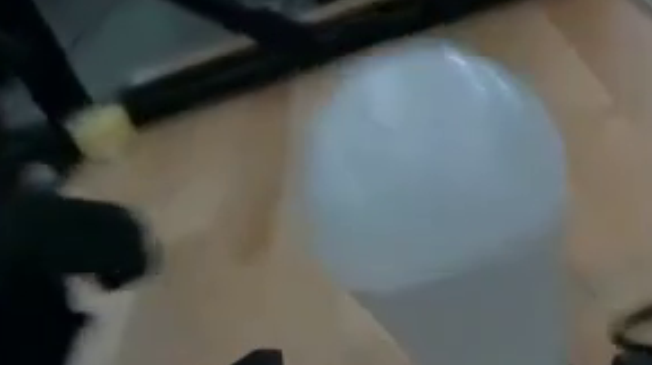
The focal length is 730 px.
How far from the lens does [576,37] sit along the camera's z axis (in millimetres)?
527

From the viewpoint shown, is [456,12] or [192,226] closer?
[192,226]

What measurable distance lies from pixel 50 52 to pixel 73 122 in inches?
2.60

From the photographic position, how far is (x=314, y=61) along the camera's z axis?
2.170 ft

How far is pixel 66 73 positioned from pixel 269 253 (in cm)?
34.3

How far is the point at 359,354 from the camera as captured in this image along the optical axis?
1.077 feet

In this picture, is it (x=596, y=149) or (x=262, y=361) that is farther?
(x=596, y=149)

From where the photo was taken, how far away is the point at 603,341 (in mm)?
282

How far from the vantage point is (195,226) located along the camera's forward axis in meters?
0.491

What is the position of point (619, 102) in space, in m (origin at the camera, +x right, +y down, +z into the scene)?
(0.174, -0.047, 0.430)

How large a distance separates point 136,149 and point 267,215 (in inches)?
9.11

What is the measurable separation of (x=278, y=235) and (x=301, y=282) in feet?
0.193

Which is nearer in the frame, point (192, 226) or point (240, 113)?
point (192, 226)

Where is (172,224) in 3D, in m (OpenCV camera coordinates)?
(-0.104, 0.029, 0.507)

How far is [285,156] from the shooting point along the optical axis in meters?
0.533

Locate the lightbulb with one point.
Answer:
(443, 235)

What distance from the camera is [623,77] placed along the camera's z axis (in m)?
0.451

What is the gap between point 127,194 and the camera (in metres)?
0.576
